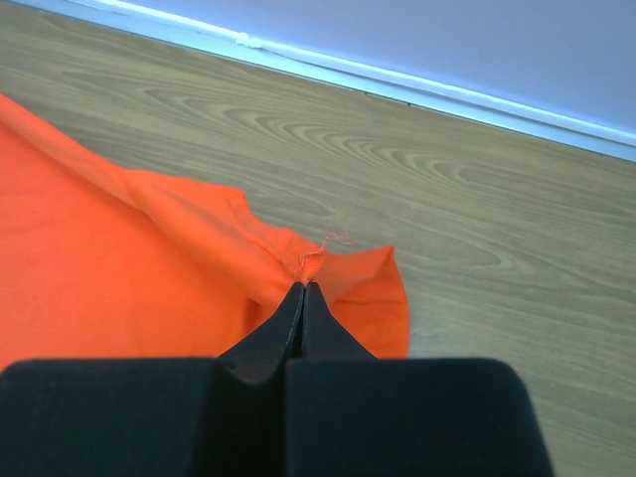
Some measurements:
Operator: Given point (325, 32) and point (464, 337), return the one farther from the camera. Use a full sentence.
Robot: Checking point (325, 32) against point (464, 337), the farther from the camera turns out to be point (325, 32).
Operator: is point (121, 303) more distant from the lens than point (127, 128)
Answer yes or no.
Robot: no
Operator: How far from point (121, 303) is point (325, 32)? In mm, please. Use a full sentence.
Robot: The Euclidean distance from point (325, 32) to point (121, 303) measures 329 mm.
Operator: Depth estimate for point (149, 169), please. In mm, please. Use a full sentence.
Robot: From the lens, point (149, 169) is about 372 mm away.
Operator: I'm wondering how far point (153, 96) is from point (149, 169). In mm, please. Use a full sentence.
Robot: The real-world distance between point (149, 169) and point (153, 96) is approximately 88 mm.
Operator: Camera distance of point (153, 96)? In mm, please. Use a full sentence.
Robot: The camera is separated from point (153, 96) by 403 mm.
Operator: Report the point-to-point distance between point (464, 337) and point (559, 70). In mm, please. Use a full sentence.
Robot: Point (559, 70) lies at a distance from point (464, 337) of about 260 mm.
